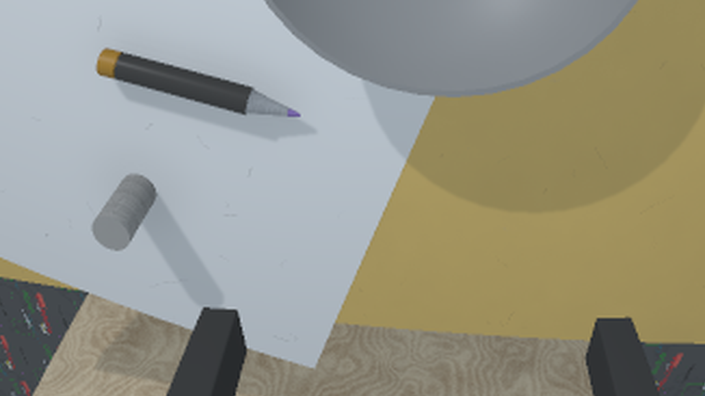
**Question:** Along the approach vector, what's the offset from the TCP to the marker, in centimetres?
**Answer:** 19.5 centimeters

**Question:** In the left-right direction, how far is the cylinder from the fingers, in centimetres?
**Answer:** Left by 17.3 centimeters

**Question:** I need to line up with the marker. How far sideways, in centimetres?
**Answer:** Left by 12.5 centimeters

